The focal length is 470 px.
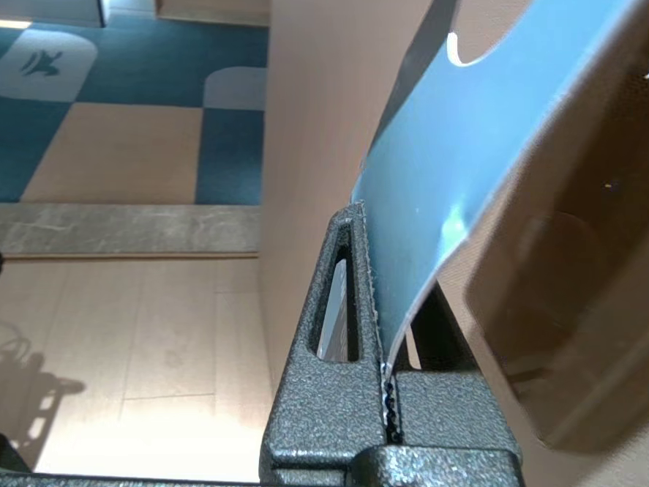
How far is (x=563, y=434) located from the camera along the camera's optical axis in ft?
0.55

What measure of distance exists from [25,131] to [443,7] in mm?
1897

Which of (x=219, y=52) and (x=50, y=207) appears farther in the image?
(x=219, y=52)

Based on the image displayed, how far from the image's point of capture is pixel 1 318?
1.14 m

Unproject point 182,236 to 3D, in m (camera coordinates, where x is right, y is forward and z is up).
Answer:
(-0.421, 1.391, 0.021)

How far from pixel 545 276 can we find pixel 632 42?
0.08 metres

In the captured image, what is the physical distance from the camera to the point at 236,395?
1.06m

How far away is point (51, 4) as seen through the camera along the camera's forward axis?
2351 millimetres

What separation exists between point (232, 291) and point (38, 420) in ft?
1.71

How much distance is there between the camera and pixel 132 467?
92.8cm

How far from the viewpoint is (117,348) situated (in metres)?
1.11

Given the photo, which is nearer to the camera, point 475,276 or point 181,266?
point 475,276

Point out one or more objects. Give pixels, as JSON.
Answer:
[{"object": "blue card", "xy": [458, 172]}]

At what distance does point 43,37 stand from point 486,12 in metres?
2.72

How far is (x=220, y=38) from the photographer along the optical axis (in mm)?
2544

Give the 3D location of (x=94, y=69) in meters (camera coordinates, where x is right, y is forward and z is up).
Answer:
(-1.045, 2.125, 0.790)

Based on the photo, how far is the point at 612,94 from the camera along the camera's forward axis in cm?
13.1
